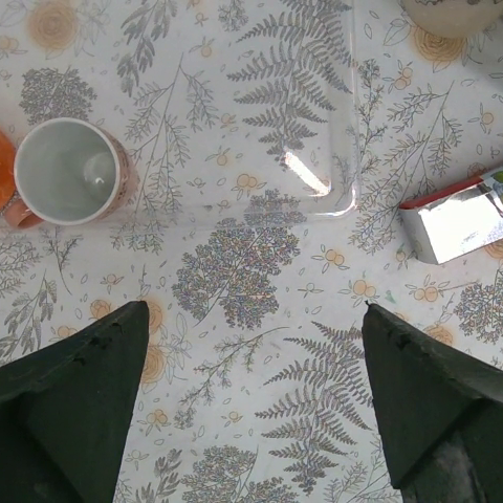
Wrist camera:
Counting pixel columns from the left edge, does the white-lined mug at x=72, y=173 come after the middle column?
No

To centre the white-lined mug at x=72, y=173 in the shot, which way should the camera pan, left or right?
Left

